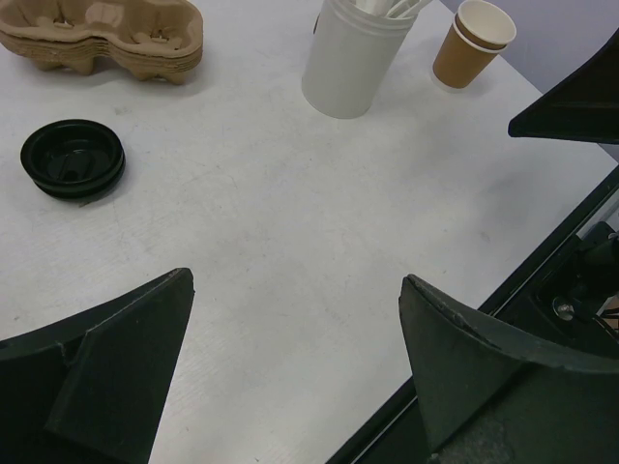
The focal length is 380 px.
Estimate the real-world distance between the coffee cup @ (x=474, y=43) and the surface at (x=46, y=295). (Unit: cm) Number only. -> 59.0
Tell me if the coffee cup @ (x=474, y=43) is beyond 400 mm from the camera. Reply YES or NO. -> YES.
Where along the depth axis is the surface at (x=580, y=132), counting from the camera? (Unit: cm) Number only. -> 27.7
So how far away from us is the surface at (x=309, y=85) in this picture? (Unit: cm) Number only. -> 50.9
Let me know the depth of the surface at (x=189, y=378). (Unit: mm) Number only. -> 346
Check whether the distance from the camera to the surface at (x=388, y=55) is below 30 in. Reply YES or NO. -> YES.
